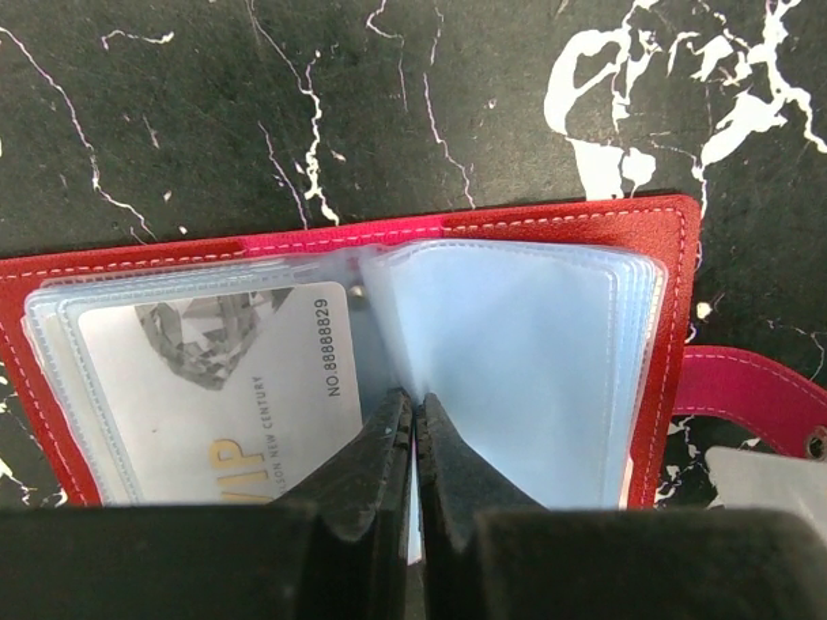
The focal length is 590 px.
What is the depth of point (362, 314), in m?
0.127
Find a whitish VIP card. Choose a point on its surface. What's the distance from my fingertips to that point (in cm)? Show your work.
Where the fingertips would meet: at (412, 402), depth ≈ 14.9 cm
Whitish VIP card: at (222, 367), depth ≈ 12.8 cm
Forward = object depth - fingertip depth = 12.8 - 14.9 = -2.1 cm
Right of the fingertips ≈ -4.1 cm
Down from the fingertips ≈ -1.0 cm
Distance = √(forward² + right² + down²) = √((-2.1)² + (-4.1)² + (-1.0)²) = 4.7 cm
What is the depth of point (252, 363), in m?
0.128
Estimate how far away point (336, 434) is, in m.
0.138
